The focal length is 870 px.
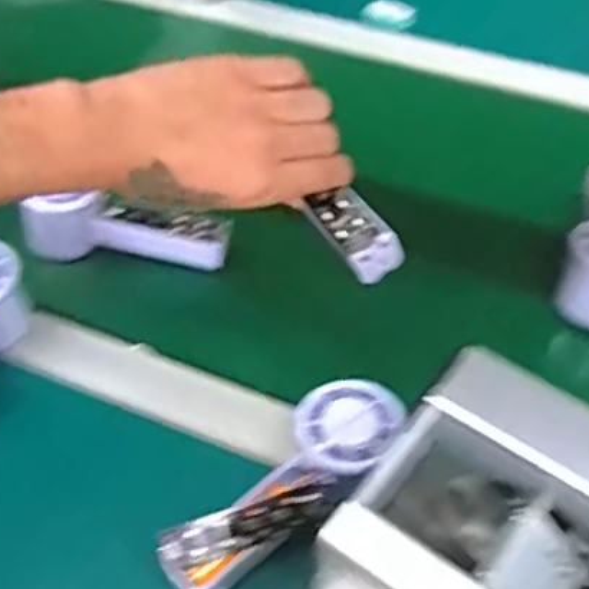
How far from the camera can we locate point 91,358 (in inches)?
23.03

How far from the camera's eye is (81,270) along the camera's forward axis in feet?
2.114

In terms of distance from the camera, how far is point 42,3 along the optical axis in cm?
96.4

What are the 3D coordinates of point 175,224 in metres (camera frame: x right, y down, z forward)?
(-0.087, -0.051, 0.630)

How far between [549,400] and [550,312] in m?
0.272

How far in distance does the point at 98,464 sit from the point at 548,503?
298 mm

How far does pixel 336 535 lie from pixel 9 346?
1.017 feet

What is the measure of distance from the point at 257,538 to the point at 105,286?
259 millimetres

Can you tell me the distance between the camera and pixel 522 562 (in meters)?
0.360

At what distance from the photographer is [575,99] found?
31.86 inches

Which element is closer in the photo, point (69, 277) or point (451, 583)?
point (451, 583)

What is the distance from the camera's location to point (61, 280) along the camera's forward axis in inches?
25.35

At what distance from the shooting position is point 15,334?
57.3cm

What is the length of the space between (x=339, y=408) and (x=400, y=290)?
176mm

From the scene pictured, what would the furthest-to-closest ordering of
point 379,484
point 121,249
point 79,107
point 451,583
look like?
point 121,249 > point 79,107 > point 379,484 > point 451,583

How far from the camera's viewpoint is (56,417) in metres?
0.555

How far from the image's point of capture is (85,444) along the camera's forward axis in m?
0.559

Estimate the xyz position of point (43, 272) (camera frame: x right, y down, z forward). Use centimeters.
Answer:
(-18.9, -1.7, 64.5)

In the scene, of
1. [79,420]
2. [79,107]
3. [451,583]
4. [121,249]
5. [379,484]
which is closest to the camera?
[451,583]

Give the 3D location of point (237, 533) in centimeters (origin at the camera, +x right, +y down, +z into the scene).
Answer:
(-3.0, 12.6, 46.0)

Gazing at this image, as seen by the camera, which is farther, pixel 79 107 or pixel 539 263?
pixel 539 263

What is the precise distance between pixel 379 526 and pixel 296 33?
0.634m

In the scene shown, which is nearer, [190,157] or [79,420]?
[190,157]
